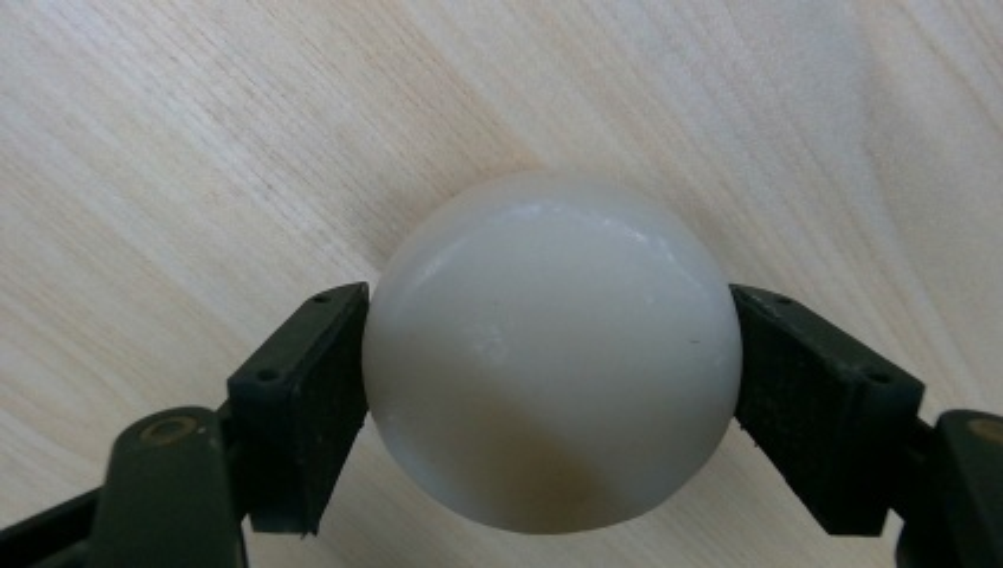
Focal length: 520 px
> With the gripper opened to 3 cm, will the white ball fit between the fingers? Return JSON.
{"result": false}
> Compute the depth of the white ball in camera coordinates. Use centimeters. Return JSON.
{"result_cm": 7.7}
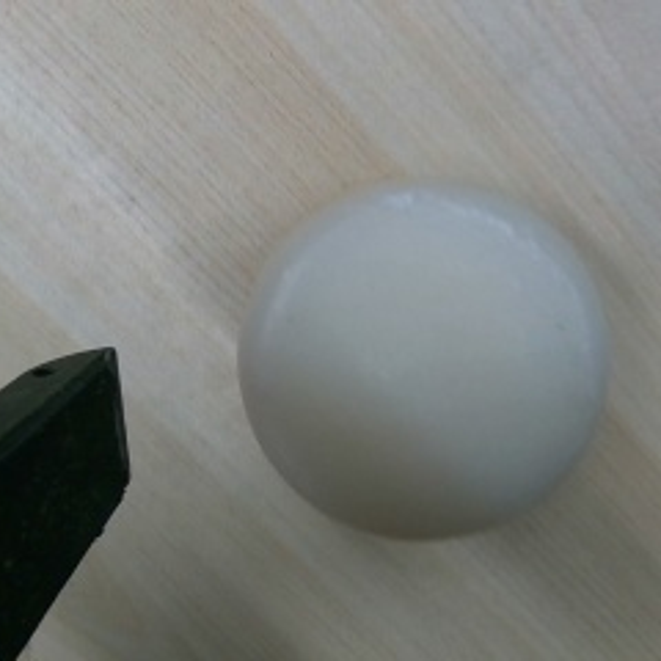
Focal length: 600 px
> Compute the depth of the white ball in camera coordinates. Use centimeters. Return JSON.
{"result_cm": 13.4}
